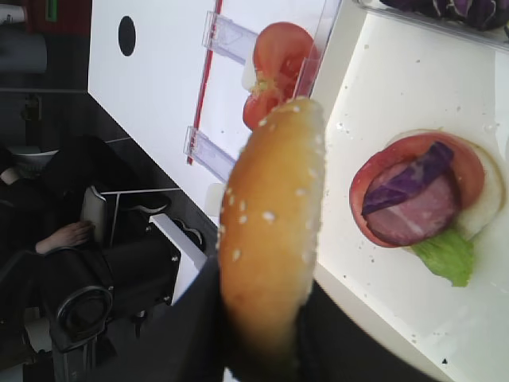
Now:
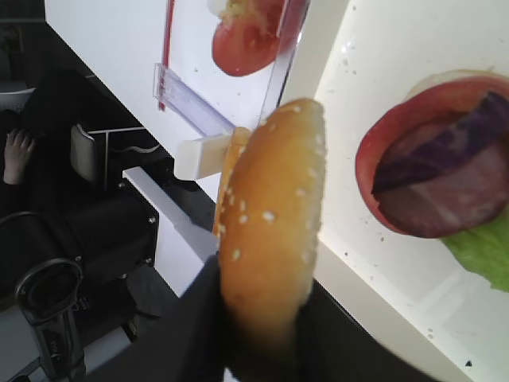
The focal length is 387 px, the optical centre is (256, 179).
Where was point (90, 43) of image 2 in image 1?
[129, 110]
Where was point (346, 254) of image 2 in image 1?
[344, 276]
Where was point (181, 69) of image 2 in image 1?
[209, 131]
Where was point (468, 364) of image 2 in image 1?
[444, 361]
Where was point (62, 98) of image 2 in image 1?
[80, 160]
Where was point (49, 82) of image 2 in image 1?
[70, 146]
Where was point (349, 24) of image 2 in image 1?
[343, 98]
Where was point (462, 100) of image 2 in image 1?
[420, 148]
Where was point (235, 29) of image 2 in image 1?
[260, 99]
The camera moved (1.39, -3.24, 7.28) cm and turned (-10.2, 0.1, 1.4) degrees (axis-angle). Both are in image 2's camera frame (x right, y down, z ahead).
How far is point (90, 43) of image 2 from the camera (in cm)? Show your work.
Same point in image 1: (129, 110)
Lens distortion: small
Corrected for the turn = (129, 110) rotated by (10.2, -0.1, -1.4) degrees = (119, 39)
Disparity in x = 119 - 90 = 29 px
Pixels from centre = 119 - 256 = -137 px
Depth = (focal length * move right - pixels from centre * move ahead) / disparity = (387 * 1.39 - (-137) * 7.28) / 29 = (537.93 - (-997.36)) / 29 = 1535.29 / 29 = 52.9 cm
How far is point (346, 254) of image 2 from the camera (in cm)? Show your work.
Same point in image 1: (344, 276)
Lens distortion: small
Corrected for the turn = (344, 276) rotated by (10.2, -0.1, -1.4) degrees = (342, 203)
Disparity in y = 203 - 254 = -51 px
Pixels from centre = 203 - 179 = 24 px
Depth = (focal length * move down - pixels from centre * move ahead) / disparity = (387 * (-3.24) - 24 * 7.28) / (-51) = (-1253.88 - 174.72) / (-51) = -1428.6 / (-51) = 28.0 cm
